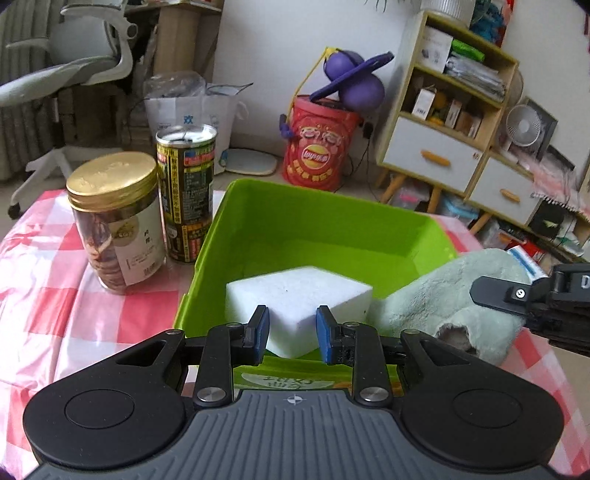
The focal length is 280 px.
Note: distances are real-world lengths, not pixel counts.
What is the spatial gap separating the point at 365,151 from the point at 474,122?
1.623 feet

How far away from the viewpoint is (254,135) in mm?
1219

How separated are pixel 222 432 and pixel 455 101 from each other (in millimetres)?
1185

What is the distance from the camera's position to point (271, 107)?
1.128 metres

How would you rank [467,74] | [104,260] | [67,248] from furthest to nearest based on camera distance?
[467,74], [67,248], [104,260]

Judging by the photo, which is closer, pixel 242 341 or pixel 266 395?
pixel 266 395

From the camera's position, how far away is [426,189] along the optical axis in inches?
40.26

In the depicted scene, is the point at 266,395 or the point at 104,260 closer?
the point at 266,395

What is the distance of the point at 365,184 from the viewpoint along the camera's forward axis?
1179 millimetres

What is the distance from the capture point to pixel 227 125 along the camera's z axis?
965mm

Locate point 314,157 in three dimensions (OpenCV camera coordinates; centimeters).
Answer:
(7.5, -34.1, 99.3)

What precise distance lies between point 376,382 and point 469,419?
0.027 meters

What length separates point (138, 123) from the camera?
0.955 m

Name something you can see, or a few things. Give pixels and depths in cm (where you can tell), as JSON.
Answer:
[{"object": "sponge", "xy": [299, 298]}, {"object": "bin", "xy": [316, 218], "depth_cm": 31.3}]

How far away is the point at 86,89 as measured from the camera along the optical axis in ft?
3.141

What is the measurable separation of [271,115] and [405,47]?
0.663 meters

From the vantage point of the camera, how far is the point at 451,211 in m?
1.010

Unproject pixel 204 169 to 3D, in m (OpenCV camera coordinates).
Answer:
(-0.075, -0.067, 0.215)
